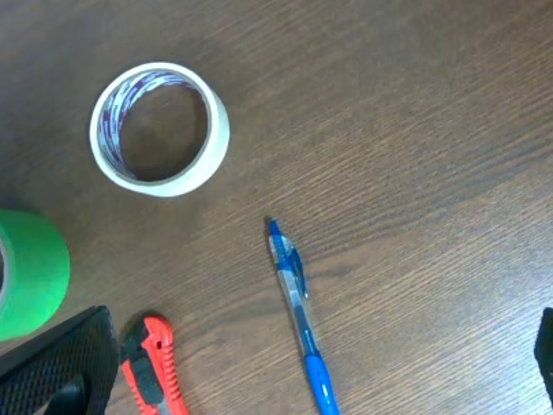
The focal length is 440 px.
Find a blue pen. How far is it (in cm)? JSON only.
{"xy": [287, 260], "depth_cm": 29.1}
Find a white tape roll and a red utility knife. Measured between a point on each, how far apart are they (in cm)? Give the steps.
White tape roll: pixel (157, 74), depth ≈ 31.1 cm
Red utility knife: pixel (148, 346), depth ≈ 28.6 cm
Offset across the image ≈ 18.2 cm
Depth offset = 31.1 − 28.6 = 2.5 cm
Distance = √(offset across the image² + depth offset²) = √(18.2² + 2.5²) = 18.4 cm
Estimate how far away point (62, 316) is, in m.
0.30
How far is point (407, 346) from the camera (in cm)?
28.1
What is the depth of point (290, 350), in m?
0.29
